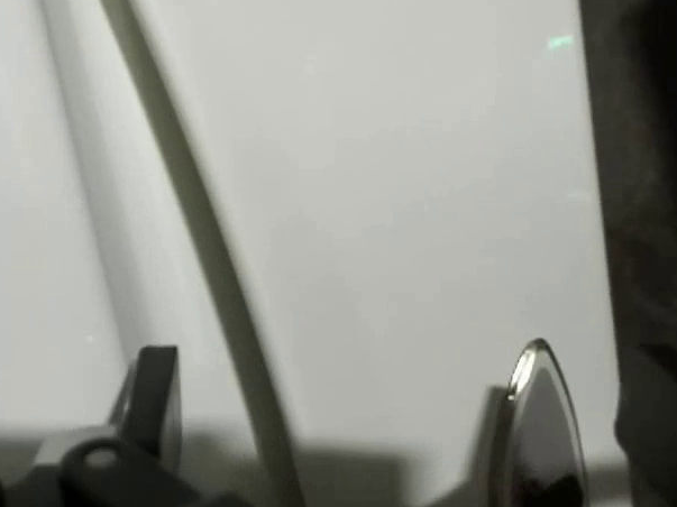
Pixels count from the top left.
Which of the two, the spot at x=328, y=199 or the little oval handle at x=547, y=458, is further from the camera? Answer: little oval handle at x=547, y=458
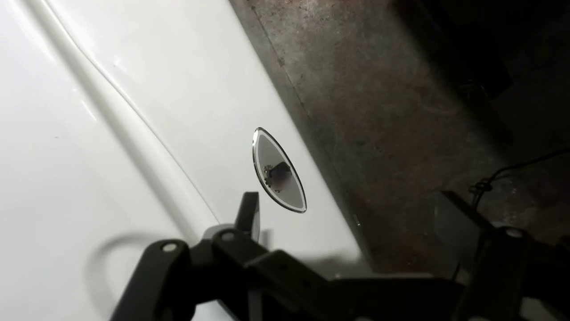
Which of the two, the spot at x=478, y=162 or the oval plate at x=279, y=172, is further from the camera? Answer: spot at x=478, y=162
